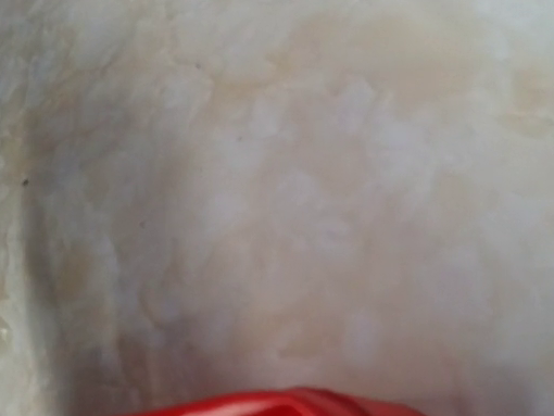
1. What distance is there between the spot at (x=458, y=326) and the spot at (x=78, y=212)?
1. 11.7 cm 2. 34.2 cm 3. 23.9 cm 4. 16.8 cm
4
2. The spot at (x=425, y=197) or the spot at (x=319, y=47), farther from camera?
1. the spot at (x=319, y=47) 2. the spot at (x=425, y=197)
1
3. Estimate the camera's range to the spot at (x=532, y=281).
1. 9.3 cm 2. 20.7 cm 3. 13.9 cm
3
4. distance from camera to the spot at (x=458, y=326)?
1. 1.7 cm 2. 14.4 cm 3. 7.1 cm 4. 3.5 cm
2
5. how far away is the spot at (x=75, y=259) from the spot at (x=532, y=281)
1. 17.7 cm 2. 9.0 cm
1
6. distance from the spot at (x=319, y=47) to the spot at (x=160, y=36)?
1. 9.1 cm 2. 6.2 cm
1
